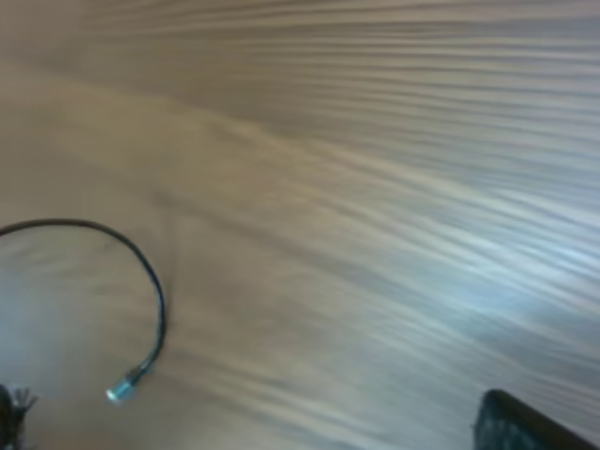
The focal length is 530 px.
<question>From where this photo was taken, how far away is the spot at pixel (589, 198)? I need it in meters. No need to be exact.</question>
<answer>0.30m</answer>
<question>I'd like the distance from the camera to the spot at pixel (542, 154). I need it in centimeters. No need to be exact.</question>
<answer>32cm</answer>
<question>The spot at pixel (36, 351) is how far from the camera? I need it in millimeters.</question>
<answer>470mm</answer>
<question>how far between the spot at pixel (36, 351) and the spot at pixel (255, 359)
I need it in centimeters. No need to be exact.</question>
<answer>23cm</answer>
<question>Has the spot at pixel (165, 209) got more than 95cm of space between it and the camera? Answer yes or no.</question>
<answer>no</answer>
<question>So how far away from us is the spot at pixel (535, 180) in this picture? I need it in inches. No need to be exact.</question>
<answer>12in</answer>
